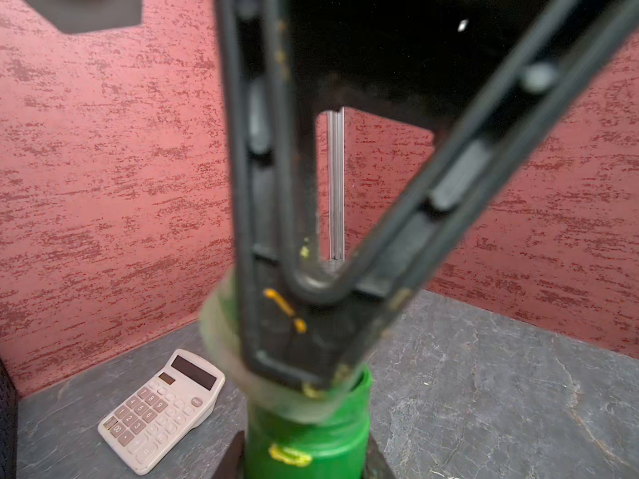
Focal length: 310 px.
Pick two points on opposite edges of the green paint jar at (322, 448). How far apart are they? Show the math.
Actual size ≈ 2.8 cm
Edge pixels: (245, 445), (365, 451)
Size in pixels = sqrt((365 - 245)^2 + (451 - 445)^2) = 120 px
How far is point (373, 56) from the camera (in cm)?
8.0
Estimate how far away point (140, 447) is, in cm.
37.9
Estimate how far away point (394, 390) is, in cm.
45.8
